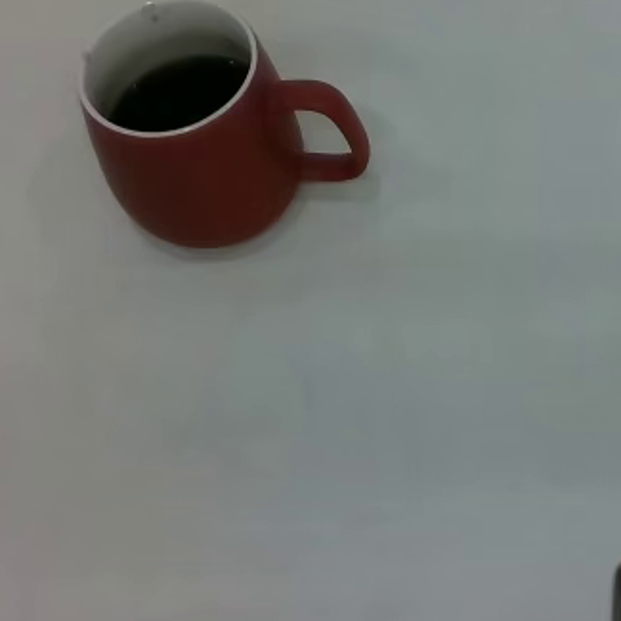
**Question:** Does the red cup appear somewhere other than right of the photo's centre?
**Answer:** yes

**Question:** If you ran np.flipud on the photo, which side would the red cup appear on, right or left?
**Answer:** left

